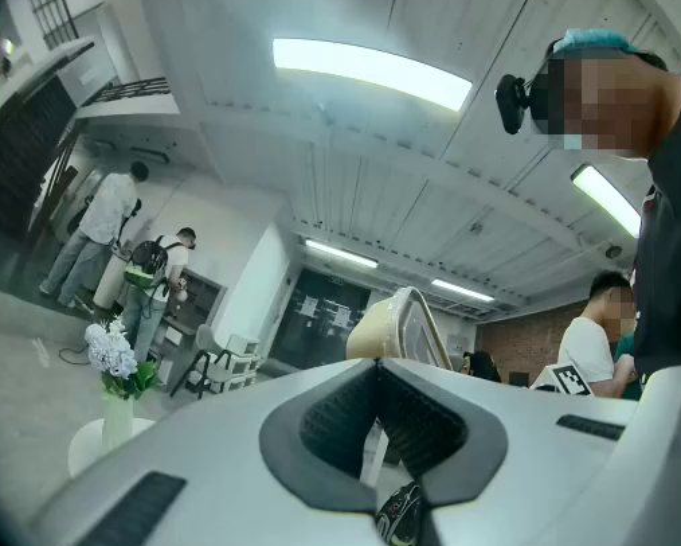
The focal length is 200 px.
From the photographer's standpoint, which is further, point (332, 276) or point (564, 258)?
point (332, 276)

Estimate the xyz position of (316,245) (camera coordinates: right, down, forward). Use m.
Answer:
(-0.425, -0.475, 3.533)

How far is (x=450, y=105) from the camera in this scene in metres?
0.90

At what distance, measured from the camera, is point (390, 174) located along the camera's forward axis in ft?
7.05

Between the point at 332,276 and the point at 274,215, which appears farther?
the point at 332,276

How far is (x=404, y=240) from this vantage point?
328.6cm

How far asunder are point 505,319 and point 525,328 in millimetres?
613

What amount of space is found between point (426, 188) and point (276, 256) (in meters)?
2.77

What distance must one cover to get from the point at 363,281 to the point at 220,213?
355.4 cm

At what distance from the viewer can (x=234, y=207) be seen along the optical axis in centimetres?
308.3

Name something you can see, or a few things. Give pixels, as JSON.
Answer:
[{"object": "container", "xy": [396, 327]}]

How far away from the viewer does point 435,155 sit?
5.565 ft

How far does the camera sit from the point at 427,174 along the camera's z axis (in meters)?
1.74

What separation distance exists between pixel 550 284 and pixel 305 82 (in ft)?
16.92

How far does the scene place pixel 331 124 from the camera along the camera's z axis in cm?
140.7

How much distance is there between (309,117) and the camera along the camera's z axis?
1801 mm

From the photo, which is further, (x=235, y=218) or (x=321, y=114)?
(x=235, y=218)

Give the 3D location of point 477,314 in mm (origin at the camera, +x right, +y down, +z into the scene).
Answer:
(3786, 1217, 4847)
